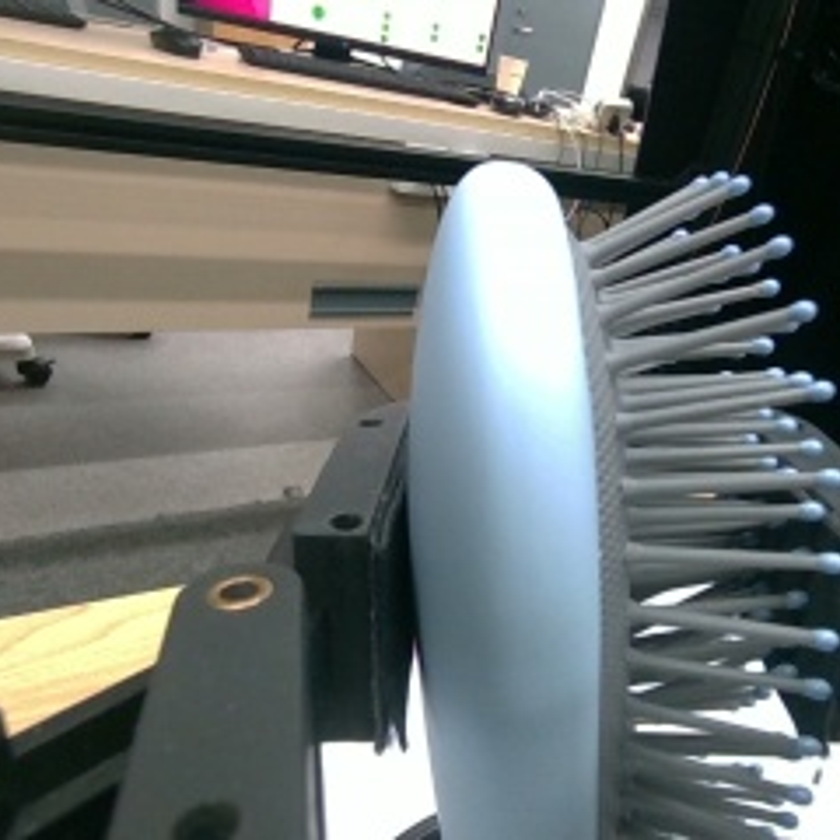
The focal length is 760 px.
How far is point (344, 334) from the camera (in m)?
2.208
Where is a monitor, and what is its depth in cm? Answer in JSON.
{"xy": [428, 36], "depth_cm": 152.7}
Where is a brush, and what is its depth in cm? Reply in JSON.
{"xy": [610, 491], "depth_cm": 7.4}
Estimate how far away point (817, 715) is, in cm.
8.1
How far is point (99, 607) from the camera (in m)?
0.344
